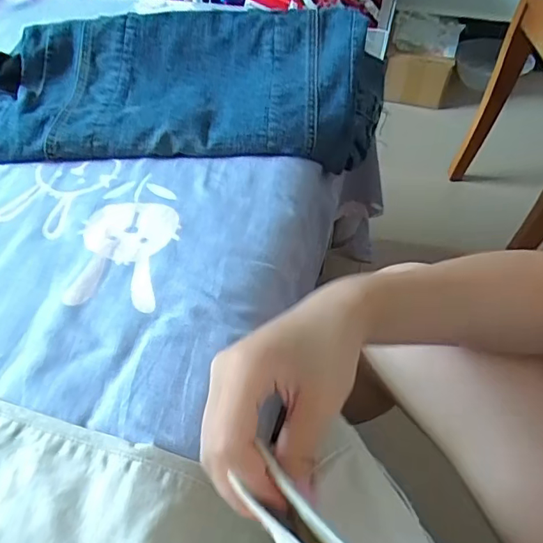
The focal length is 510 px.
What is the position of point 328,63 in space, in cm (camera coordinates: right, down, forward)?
(5.6, -21.0, 52.8)

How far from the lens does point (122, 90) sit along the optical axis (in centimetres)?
53.7

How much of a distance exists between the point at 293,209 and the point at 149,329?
0.621 feet

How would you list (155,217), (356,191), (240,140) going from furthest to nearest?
1. (356,191)
2. (240,140)
3. (155,217)

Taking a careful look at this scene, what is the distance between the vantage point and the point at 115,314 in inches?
14.73

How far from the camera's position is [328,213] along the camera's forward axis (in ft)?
1.83

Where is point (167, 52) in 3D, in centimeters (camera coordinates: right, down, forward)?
(-11.2, -23.4, 54.7)

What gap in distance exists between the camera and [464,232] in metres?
1.16

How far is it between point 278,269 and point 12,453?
0.24 metres

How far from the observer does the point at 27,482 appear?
0.29m

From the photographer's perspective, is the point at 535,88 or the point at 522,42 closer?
the point at 522,42

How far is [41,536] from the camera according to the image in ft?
0.89

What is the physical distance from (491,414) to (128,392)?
261 mm

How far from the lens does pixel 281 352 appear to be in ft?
0.81

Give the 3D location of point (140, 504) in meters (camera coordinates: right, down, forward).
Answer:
(-0.076, 0.134, 0.283)

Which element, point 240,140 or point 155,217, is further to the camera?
point 240,140

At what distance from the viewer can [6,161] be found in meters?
0.49

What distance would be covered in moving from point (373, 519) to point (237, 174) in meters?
0.34

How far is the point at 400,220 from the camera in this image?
1.13 metres

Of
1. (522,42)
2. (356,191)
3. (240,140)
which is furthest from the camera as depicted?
(522,42)

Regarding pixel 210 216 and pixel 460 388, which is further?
pixel 210 216

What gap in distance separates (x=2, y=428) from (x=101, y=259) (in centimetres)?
15.7

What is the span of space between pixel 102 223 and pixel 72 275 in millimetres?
62
